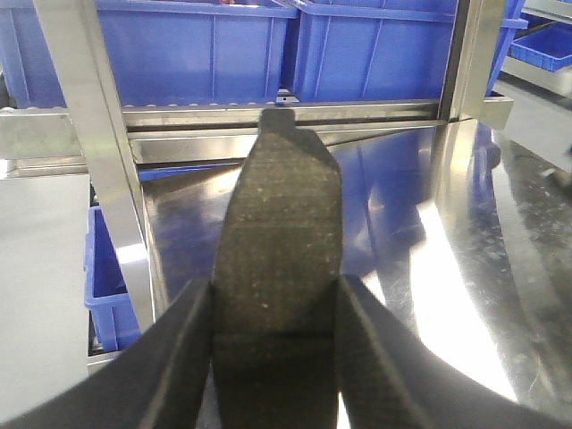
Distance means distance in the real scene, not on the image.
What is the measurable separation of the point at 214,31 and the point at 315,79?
191 millimetres

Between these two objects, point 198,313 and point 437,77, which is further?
point 437,77

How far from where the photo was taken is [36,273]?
5.900 feet

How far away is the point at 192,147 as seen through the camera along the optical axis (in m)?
0.68

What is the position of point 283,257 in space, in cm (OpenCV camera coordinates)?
(0.2, 1.6, 11.2)

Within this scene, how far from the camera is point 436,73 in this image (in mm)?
849

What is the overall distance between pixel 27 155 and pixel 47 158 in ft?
0.11

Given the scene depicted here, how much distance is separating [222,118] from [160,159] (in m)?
0.12

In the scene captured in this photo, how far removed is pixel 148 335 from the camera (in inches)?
3.50

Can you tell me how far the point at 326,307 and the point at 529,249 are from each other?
1.580 ft

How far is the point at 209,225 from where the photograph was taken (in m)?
0.57

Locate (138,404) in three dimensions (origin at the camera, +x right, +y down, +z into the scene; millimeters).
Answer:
(-20, 31, 66)

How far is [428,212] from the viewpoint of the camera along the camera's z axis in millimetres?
577

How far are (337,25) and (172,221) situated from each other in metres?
0.42

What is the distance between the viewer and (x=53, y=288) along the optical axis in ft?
5.67

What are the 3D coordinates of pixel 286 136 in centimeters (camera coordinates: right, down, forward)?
(0.3, -1.7, 12.8)

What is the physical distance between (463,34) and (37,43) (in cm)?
64.9

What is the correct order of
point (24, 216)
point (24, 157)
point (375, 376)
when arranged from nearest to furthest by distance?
point (375, 376)
point (24, 157)
point (24, 216)

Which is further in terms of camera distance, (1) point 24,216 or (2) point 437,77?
(1) point 24,216

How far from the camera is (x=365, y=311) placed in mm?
96

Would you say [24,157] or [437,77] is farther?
[437,77]

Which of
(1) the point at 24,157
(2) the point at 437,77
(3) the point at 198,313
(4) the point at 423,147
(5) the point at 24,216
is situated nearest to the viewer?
(3) the point at 198,313

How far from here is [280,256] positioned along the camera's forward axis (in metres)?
0.11
